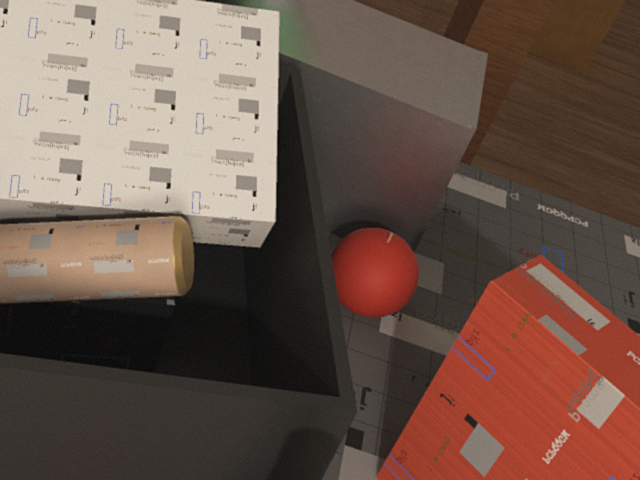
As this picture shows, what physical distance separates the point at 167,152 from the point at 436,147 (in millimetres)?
290

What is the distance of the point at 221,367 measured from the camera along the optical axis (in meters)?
0.777

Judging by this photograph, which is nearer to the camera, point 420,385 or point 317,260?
point 317,260

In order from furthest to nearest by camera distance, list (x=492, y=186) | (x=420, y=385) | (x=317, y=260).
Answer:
1. (x=492, y=186)
2. (x=420, y=385)
3. (x=317, y=260)

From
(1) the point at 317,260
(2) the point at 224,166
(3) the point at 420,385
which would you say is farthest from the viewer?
(3) the point at 420,385

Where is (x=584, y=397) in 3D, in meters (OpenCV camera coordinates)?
(0.162, 0.097, 0.590)

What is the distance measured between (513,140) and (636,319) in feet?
6.975

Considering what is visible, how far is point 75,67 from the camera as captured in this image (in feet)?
2.272

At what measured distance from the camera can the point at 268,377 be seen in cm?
72.6

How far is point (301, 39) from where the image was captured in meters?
0.890

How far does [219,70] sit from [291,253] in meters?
0.147

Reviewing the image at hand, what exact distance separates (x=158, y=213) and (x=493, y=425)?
0.273 m

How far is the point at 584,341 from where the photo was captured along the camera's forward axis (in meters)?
0.597

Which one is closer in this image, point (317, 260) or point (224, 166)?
point (317, 260)

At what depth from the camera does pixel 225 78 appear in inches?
28.29

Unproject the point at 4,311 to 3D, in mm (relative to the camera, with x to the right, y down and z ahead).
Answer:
(-243, 55, 740)

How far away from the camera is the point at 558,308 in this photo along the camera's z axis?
0.615m

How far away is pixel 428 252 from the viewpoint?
3.244ft

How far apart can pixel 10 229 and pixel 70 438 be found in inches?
6.34

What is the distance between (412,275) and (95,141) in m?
0.312

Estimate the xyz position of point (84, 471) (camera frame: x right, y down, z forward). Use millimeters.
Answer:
(-139, 137, 566)

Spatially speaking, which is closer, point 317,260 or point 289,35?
point 317,260

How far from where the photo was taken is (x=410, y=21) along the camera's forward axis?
11.561 ft
